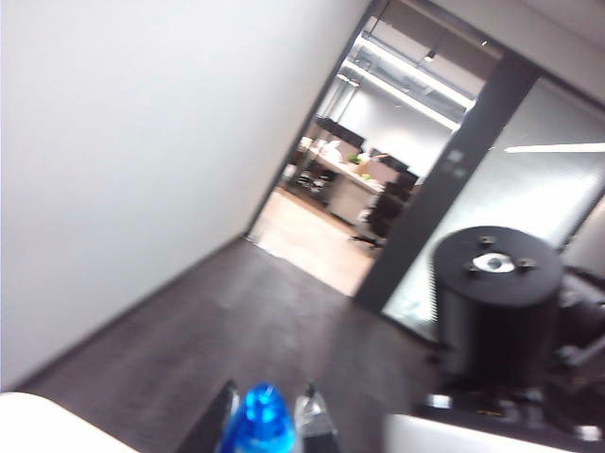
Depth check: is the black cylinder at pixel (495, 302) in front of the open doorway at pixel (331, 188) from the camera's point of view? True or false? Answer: True
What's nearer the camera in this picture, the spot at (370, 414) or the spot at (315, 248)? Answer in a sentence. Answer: Of the spot at (370, 414) and the spot at (315, 248), the one in front from the camera's view is the spot at (370, 414).
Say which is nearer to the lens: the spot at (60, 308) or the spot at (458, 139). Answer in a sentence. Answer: The nearer to the camera, of the spot at (60, 308) and the spot at (458, 139), is the spot at (60, 308).
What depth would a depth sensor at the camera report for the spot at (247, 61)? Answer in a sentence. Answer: The spot at (247, 61) sits 1.65 m from the camera.
